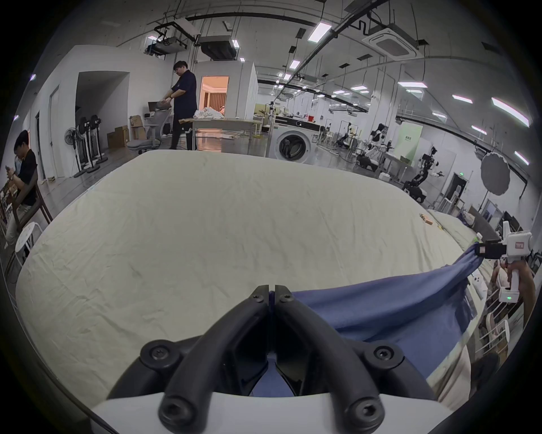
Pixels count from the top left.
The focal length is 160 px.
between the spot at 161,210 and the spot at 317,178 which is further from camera the spot at 317,178
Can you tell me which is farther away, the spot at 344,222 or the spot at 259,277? the spot at 344,222
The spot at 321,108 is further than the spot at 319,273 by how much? 601.0 cm
